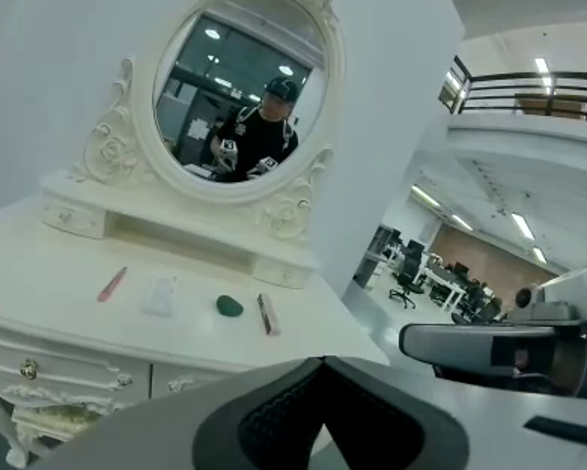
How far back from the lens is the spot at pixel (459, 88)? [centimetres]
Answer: 231.8
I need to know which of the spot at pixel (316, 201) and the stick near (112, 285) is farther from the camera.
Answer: spot at pixel (316, 201)
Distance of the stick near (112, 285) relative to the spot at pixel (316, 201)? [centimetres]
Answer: 57.3
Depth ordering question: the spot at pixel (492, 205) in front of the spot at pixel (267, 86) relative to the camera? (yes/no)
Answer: no
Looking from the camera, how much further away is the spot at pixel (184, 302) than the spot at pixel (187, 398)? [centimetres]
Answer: 33.9
